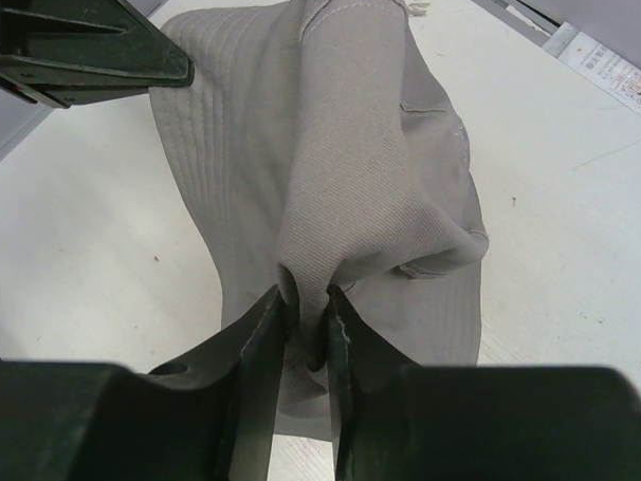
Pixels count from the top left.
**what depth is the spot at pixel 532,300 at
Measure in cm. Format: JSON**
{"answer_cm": 43.0}

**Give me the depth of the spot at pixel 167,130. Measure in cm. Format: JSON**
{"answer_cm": 21.5}

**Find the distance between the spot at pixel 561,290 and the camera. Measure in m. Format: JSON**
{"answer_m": 0.429}

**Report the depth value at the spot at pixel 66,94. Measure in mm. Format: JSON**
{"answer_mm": 217}

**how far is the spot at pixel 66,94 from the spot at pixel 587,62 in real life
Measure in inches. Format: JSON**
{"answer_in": 21.5}

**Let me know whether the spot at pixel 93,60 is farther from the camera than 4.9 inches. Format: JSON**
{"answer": true}

